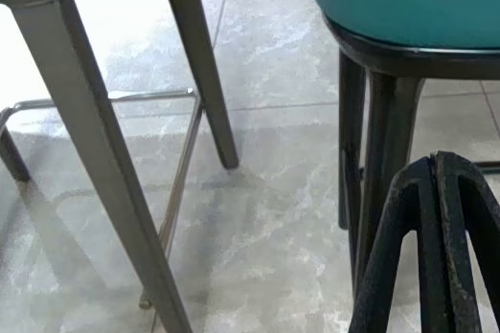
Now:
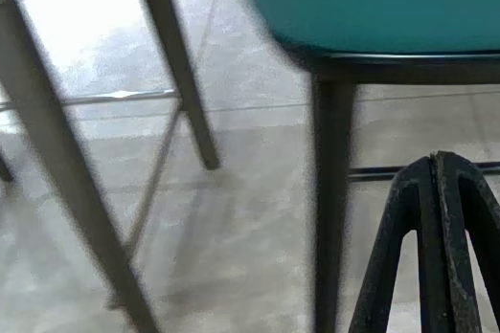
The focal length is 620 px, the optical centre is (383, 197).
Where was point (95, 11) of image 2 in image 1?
[103, 11]
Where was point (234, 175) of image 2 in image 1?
[253, 174]
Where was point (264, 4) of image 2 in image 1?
out of view
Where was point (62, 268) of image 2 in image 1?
[85, 268]
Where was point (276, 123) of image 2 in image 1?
[292, 123]
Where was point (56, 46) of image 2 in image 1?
hidden
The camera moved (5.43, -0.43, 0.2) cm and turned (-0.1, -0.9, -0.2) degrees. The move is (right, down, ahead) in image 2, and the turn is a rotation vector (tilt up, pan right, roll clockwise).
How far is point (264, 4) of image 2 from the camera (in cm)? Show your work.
Same point in image 1: out of view, so can't triangulate
Depth by eye ≈ 39.8 cm
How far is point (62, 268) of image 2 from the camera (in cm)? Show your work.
Same point in image 1: (85, 268)
Lens distortion: small
With the camera's turn undone = (85, 268) rotated by (0.1, 0.9, 0.2) degrees = (97, 265)
Shift in x = 97 − 62 = 35 px
Pixels from centre = 97 − 383 = -286 px
Depth = (focal length × move right − pixels from centre × move ahead) ÷ shift = (620 × 5.43 − (-286) × 0.2) ÷ 35 = (3366.6 − (-57.2)) ÷ 35 = 3423.8 ÷ 35 = 97.8 cm
